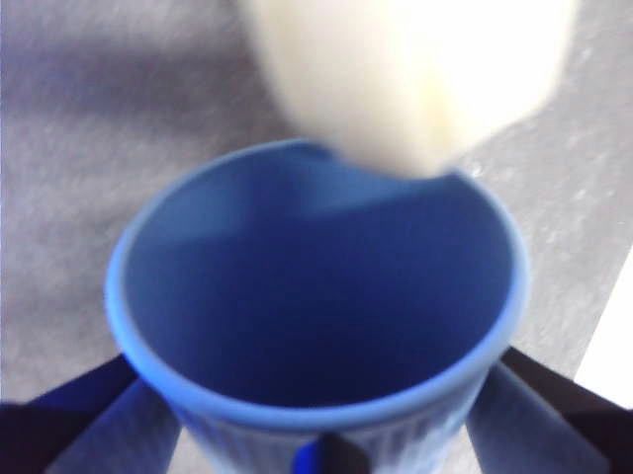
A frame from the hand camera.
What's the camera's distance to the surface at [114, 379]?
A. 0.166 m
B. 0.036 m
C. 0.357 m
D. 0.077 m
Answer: D.
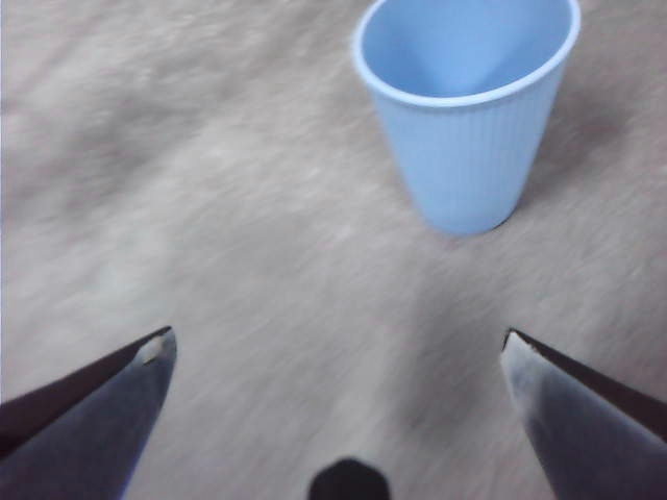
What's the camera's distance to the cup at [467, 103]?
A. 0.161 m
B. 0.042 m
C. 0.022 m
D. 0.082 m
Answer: A.
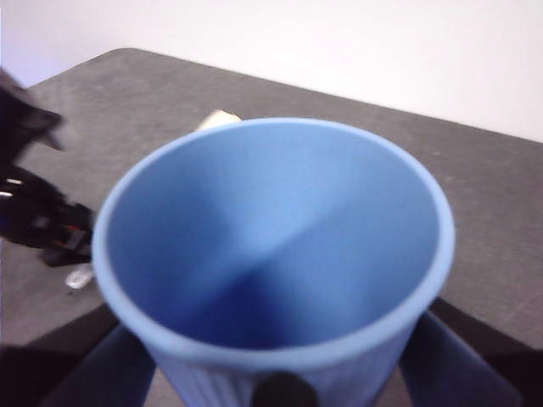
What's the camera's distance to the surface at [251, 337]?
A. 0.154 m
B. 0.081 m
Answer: A.
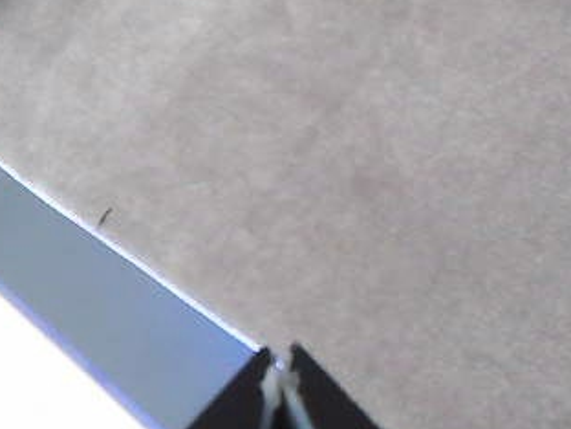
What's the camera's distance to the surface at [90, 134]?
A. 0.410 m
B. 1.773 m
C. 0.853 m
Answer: A.
